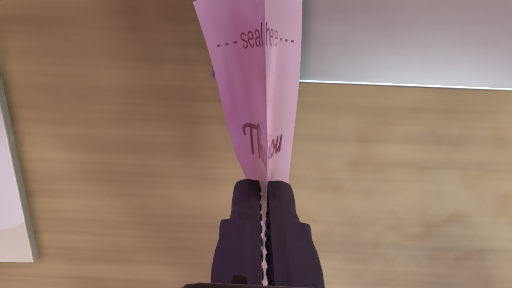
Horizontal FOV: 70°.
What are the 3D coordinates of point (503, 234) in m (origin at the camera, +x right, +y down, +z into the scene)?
(0.189, 0.069, 0.279)

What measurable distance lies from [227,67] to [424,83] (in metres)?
0.103

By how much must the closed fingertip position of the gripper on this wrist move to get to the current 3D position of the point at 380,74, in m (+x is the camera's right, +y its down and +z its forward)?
(0.061, -0.060, 0.020)

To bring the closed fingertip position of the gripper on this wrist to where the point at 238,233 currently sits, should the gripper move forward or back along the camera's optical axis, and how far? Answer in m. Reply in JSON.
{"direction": "back", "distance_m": 0.048}

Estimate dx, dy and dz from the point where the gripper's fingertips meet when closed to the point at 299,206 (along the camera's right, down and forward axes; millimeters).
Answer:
(30, 23, 106)

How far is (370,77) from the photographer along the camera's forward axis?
7.40 inches

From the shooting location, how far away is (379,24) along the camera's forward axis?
18.0cm

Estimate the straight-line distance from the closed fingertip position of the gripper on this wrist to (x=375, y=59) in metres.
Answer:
0.090

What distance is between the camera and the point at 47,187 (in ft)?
0.884

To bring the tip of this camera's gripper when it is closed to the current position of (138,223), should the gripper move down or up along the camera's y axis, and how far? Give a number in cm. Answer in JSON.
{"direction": "down", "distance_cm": 3.6}

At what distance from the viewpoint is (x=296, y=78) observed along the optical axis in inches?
6.82

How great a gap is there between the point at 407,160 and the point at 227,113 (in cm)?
15.1

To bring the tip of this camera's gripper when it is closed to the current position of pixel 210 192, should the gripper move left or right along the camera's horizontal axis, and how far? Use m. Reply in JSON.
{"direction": "left", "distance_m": 0.037}

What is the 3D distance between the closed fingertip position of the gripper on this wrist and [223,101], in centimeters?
4.9

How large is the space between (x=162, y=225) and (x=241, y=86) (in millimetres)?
160

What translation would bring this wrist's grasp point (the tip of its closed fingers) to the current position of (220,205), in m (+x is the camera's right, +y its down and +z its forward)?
(-0.029, 0.022, 0.106)

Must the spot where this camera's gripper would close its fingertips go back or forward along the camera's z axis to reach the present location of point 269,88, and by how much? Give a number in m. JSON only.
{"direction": "back", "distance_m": 0.028}

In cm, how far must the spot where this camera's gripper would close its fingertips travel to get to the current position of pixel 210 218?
12.0

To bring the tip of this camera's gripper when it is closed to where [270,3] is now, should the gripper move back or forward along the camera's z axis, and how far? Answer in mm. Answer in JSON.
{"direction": "back", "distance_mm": 40}

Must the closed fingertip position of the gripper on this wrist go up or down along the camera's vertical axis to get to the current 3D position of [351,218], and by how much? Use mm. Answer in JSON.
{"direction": "down", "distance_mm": 32}
